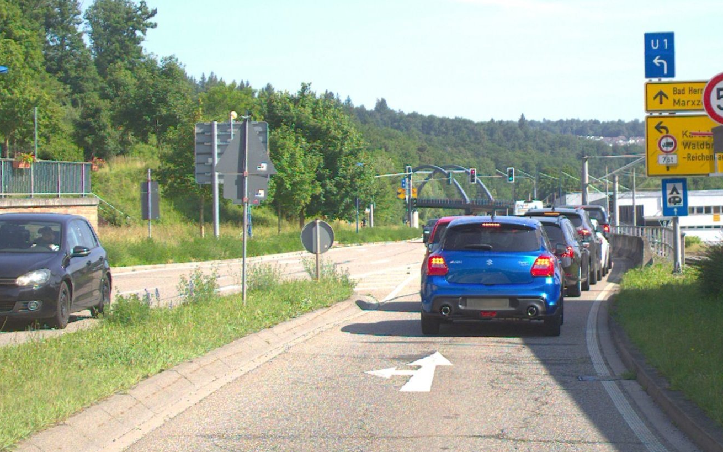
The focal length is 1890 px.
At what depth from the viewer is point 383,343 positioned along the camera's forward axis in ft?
69.1

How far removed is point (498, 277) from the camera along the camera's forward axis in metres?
22.9

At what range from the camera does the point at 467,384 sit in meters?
15.9

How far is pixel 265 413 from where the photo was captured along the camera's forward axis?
44.9 ft

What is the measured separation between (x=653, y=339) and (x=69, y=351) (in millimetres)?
6503

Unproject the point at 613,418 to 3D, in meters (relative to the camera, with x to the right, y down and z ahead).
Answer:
(1.82, 1.38, 13.63)

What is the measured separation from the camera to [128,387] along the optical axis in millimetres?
13742

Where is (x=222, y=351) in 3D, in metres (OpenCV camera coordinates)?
(-1.29, 1.16, 17.57)

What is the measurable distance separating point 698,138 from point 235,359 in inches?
807

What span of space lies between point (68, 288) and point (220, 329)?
443 centimetres

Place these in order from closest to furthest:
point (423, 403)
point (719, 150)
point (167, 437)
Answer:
1. point (167, 437)
2. point (423, 403)
3. point (719, 150)

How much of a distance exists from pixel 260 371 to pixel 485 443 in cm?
537

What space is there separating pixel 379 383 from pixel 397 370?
1.52 meters

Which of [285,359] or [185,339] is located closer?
[185,339]

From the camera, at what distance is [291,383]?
52.3ft

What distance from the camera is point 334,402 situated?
14.5 metres

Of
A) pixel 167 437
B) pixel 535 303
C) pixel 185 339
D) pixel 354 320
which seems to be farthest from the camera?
pixel 354 320

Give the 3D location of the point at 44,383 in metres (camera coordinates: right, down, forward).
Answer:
(-2.18, 1.08, 13.08)

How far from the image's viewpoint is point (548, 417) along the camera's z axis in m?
13.6

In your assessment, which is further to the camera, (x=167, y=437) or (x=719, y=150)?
(x=719, y=150)

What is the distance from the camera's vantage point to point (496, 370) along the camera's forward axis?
17666 millimetres

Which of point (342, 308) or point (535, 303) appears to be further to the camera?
point (342, 308)

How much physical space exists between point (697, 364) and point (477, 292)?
7.16m
